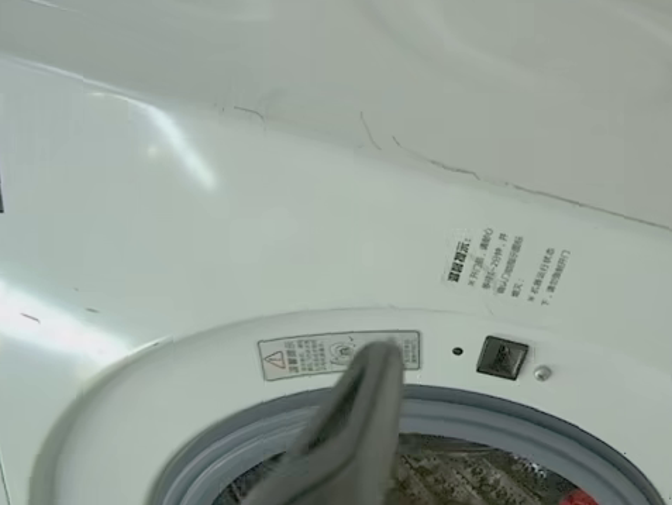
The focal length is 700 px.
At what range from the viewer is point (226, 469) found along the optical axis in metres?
0.414

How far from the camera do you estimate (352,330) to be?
0.347 m

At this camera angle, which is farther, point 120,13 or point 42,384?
point 42,384

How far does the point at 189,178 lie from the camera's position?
0.299 m

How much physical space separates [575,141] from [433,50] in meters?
0.107

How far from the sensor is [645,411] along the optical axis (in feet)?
1.102

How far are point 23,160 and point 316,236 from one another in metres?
0.114

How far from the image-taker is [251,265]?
0.315 metres

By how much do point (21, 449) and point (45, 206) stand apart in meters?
0.162

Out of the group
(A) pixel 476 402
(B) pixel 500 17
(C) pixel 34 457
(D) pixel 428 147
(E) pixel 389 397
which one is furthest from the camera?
(B) pixel 500 17

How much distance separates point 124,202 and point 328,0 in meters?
0.185

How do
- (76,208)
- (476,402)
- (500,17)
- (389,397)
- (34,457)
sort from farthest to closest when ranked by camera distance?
(500,17), (34,457), (476,402), (76,208), (389,397)

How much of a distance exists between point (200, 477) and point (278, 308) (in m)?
0.154

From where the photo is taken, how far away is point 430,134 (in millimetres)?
294

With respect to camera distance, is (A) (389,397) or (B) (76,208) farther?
(B) (76,208)

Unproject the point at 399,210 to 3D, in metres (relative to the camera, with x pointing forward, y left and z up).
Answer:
(0.285, -0.025, 0.017)

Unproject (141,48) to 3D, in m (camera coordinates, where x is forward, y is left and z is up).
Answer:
(0.311, 0.073, 0.079)

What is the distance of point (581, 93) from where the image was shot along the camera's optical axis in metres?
0.386

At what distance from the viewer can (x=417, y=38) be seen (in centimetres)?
40.4

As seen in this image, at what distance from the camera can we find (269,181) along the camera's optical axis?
29.2 cm

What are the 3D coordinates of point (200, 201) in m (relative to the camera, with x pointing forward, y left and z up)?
(0.304, 0.051, 0.020)

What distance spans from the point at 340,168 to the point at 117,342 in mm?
145

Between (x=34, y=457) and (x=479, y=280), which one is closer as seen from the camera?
(x=479, y=280)
